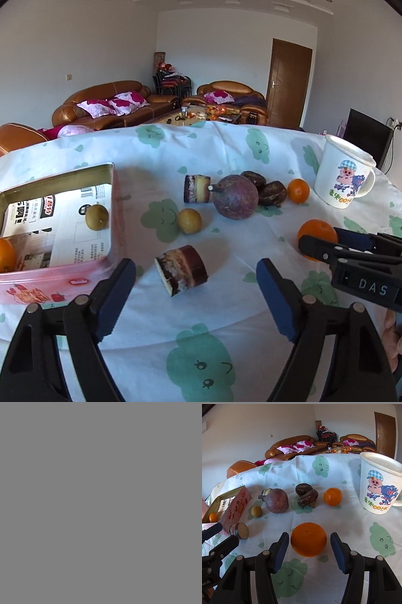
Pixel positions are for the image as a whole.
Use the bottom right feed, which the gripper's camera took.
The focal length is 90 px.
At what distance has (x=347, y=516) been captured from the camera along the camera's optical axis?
0.152 meters

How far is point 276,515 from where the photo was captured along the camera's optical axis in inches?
7.50

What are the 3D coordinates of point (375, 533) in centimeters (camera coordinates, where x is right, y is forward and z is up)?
(11.8, 11.3, -4.7)

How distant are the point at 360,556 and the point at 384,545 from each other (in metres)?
0.085

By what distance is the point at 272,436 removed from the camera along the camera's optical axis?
2.222 m

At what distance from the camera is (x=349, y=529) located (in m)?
0.133

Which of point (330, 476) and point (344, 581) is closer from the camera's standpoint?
point (344, 581)

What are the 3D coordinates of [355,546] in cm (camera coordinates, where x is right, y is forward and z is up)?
(7.6, 10.9, -6.1)

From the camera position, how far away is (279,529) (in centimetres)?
16.2

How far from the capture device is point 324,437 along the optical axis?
10.042ft

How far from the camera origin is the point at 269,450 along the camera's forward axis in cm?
220.8

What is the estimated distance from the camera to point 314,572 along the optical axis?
0.320ft

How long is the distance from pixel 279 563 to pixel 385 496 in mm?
167

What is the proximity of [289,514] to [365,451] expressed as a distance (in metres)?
0.197

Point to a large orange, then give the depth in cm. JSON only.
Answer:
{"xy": [309, 539], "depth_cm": 10.3}

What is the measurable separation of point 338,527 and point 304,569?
0.083 metres

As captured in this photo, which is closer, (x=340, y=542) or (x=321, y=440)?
(x=340, y=542)

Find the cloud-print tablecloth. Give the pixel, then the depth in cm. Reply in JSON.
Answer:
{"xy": [377, 527], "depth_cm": 12.0}

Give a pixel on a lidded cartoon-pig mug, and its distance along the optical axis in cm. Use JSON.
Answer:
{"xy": [383, 484], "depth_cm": 9.5}

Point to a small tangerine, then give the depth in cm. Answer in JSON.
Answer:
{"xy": [332, 496], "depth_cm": 16.4}
